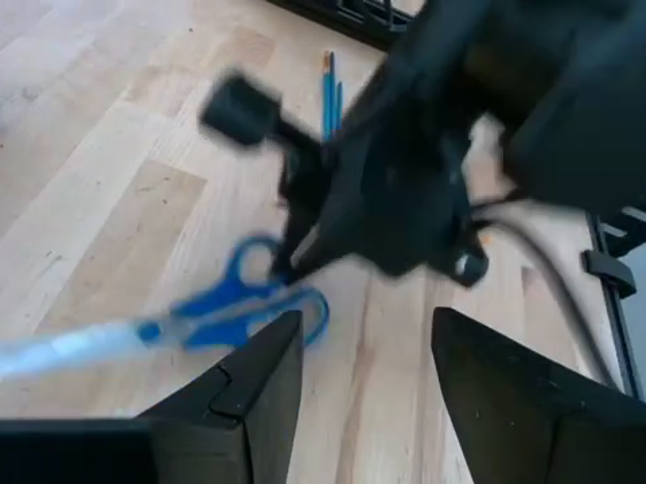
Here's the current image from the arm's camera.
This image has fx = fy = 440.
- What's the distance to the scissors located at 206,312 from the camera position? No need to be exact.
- 27 cm from the camera.
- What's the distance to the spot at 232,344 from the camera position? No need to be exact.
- 27 cm from the camera.
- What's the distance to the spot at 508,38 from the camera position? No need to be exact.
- 14 cm from the camera.
